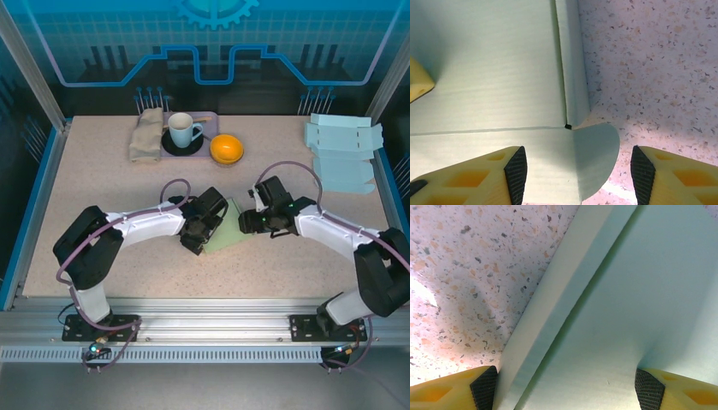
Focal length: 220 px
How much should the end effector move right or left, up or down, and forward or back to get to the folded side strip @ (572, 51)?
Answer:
3 millimetres to the left, 32 millimetres up and 43 millimetres forward from the fingertips.
